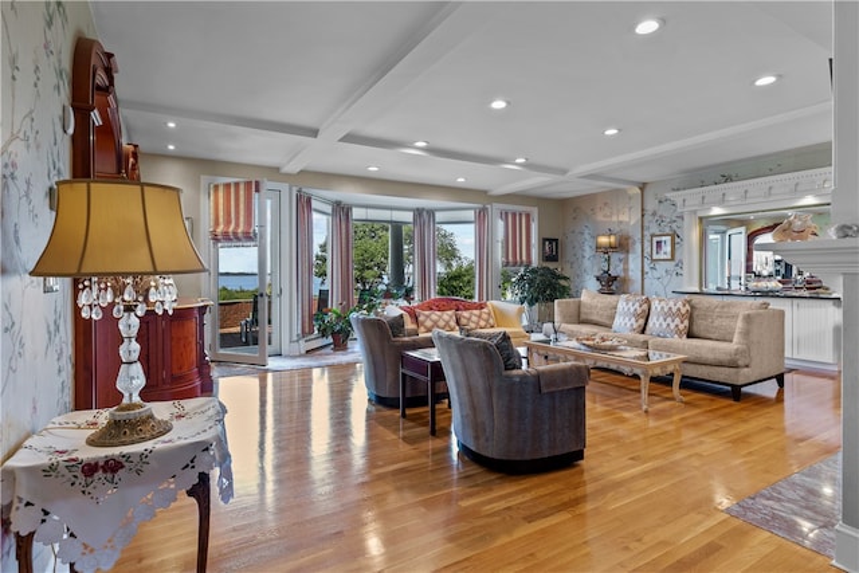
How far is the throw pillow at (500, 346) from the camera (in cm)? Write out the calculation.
Edges: (476, 330), (520, 369)
Real size ≈ 34.6 cm
Size in the image = √((520 − 476)² + (369 − 330)²) = 59 px
Focal length ≈ 480 px
Depth = focal length × real size ÷ size in the image = 480 × 34.6 ÷ 59 = 281.5 cm
